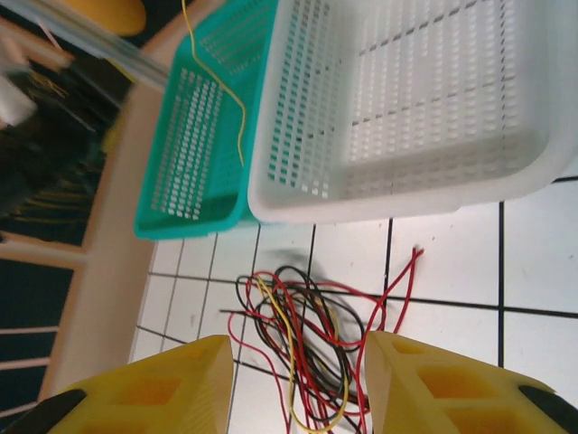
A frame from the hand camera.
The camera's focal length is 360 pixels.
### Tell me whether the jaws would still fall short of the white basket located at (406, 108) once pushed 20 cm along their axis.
Yep

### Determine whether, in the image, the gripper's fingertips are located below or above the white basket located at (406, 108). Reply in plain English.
In the image, the gripper's fingertips are below the white basket located at (406, 108).

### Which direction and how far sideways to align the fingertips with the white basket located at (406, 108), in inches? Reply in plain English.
Compared with the fingertips, the white basket located at (406, 108) sits off to the side by 4.8 in to the right.

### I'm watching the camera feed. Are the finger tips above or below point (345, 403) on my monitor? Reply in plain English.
The finger tips appear above point (345, 403) in the photo.

